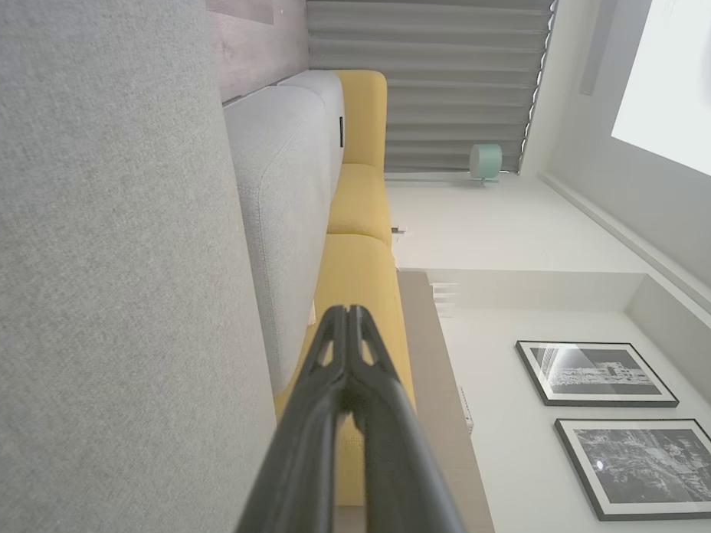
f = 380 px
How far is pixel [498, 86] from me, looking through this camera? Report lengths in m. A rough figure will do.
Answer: Roughly 3.51m
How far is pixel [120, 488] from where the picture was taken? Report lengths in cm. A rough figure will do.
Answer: Roughly 18cm
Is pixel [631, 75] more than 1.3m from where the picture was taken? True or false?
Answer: True
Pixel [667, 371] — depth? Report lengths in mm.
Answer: Roughly 1853mm
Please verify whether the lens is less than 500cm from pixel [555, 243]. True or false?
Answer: True
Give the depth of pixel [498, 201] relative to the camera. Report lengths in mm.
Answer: Roughly 3210mm
